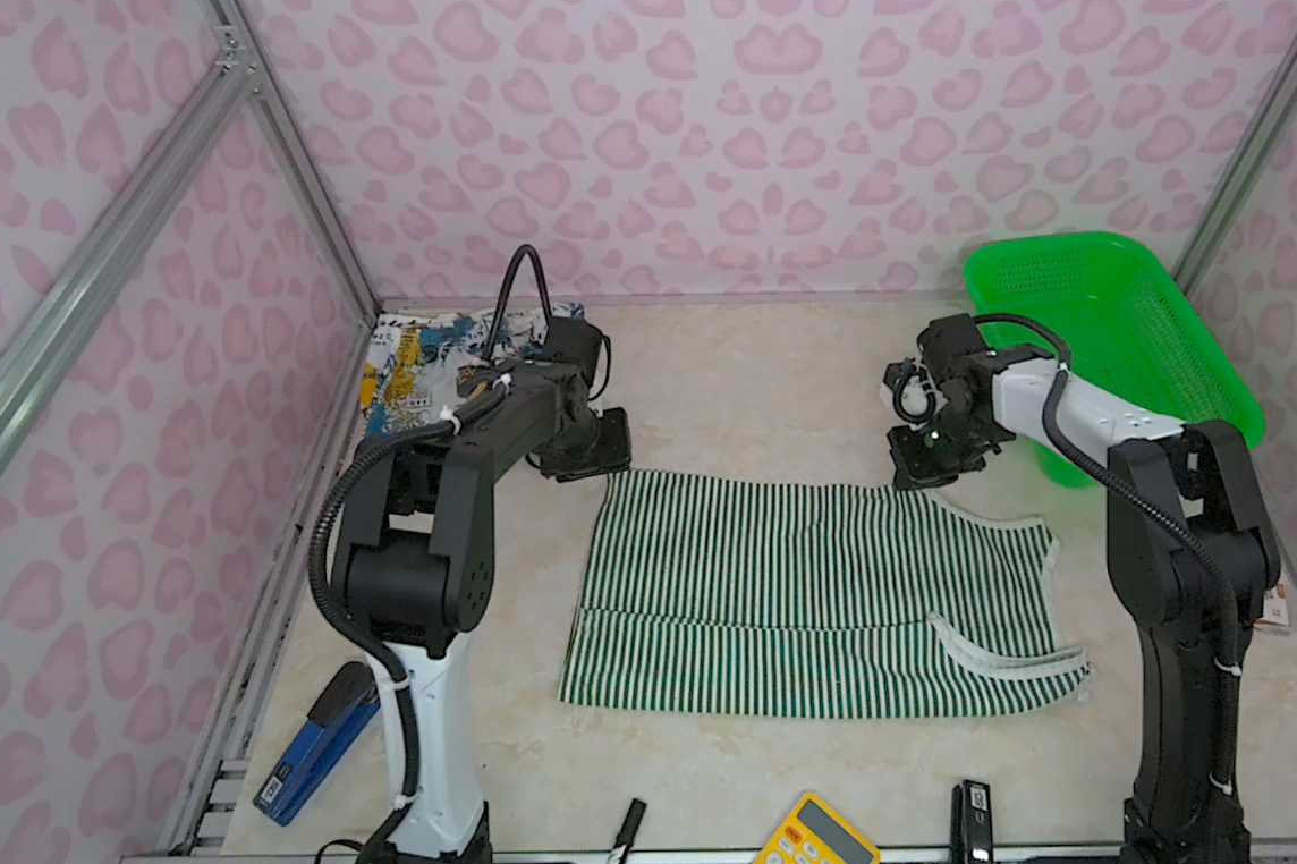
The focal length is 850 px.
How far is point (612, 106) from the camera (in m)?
1.036
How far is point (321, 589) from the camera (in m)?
0.499
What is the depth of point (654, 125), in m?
1.057
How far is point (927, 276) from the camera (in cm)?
124.8
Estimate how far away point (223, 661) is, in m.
0.942
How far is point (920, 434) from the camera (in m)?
0.922
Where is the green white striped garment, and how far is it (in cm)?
(852, 599), 93.4 cm
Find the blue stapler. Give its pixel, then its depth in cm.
(321, 746), 80.4 cm
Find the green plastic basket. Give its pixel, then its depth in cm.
(1105, 295), 120.8 cm
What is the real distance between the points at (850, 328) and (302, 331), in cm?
73.9
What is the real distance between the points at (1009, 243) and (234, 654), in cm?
110.4
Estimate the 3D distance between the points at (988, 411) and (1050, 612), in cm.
29.4
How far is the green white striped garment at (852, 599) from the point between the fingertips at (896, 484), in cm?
15.3
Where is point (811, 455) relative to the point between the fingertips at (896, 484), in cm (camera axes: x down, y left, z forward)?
-3.0, 9.6, 5.0
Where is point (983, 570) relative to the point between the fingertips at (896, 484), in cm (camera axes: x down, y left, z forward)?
8.8, -8.5, -6.2
